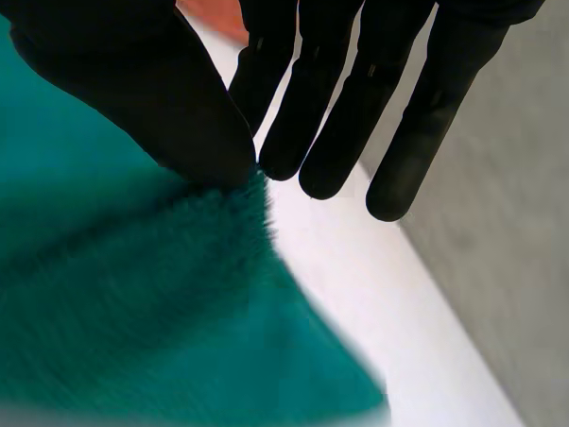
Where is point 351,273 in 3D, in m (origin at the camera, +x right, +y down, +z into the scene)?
(0.066, 0.059, 0.370)

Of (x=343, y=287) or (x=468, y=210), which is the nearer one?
(x=343, y=287)

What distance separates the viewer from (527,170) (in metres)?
0.54

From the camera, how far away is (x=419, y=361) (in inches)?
14.84

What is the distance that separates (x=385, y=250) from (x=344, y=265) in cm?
14.4

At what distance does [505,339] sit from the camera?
1.792 feet

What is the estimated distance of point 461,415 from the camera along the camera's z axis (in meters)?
0.38

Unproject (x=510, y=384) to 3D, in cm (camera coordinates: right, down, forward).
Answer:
(32.6, 24.7, 54.1)

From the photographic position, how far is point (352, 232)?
435 millimetres

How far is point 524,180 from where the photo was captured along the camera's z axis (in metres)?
0.54

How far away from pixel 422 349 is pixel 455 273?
0.745 feet

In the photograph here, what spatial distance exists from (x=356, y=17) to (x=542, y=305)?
561 millimetres

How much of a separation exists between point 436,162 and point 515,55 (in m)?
0.18

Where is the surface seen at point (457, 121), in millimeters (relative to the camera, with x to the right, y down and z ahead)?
(272, -145, 587)

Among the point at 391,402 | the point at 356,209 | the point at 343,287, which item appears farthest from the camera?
the point at 356,209

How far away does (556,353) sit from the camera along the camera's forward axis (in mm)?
513

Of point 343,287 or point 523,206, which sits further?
point 523,206

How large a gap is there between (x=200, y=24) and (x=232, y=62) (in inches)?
2.24

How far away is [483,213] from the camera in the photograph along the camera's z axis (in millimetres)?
565

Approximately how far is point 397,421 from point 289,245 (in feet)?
0.52

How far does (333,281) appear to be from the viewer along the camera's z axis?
1.097ft

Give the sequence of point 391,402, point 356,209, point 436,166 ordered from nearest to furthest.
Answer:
1. point 391,402
2. point 356,209
3. point 436,166

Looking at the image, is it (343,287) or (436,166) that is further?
(436,166)
